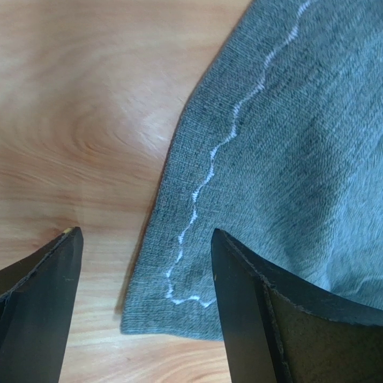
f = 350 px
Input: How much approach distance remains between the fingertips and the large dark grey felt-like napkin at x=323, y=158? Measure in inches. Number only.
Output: 1.2
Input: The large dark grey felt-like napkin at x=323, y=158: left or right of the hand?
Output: right
